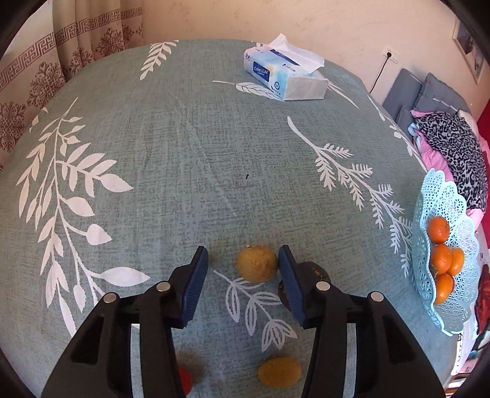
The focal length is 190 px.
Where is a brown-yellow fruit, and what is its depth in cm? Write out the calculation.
Location: (256, 263)
Opposite edges: (236, 264), (277, 264)
Apparent span = 277 - 236 = 41 px
Real span ≈ 2.6 cm
Depth = focal length · real span / apparent span = 190 · 2.6 / 41 = 12.0 cm
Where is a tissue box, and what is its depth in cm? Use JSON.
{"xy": [274, 69], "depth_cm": 21.5}
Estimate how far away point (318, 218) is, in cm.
15.6
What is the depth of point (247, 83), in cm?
25.0
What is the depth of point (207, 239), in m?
0.14
